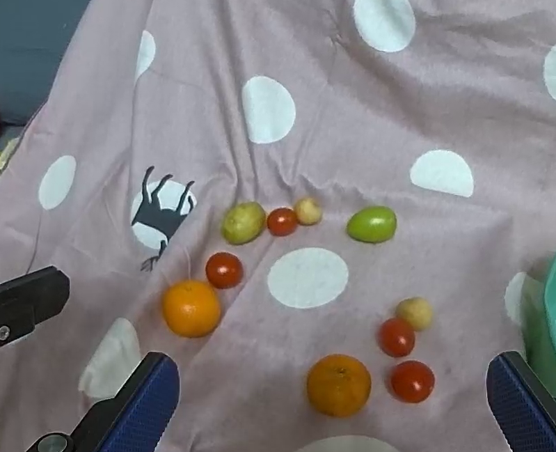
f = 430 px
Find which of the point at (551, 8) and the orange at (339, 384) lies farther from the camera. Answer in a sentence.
The point at (551, 8) is further away.
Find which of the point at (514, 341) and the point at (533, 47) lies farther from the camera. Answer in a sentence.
The point at (533, 47) is further away.
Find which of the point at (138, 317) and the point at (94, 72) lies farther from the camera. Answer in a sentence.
The point at (94, 72) is further away.
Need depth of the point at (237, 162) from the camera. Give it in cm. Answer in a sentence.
The point at (237, 162) sits about 42.9 cm away.
